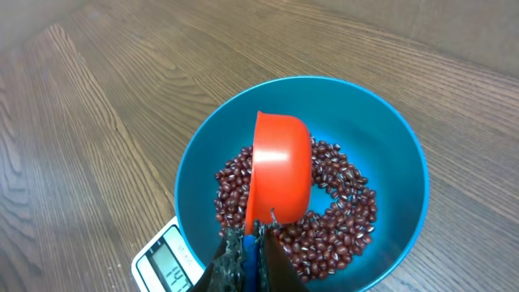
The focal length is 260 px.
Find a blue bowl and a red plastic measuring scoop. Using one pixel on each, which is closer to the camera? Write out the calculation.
Blue bowl: at (349, 117), depth ≈ 22.1 cm
Red plastic measuring scoop: at (281, 151), depth ≈ 12.7 cm
Compare the depths: 12.7 < 22.1
Closer to the camera: red plastic measuring scoop
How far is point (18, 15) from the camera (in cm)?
64.2
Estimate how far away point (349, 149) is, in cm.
23.5
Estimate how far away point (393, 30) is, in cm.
37.2
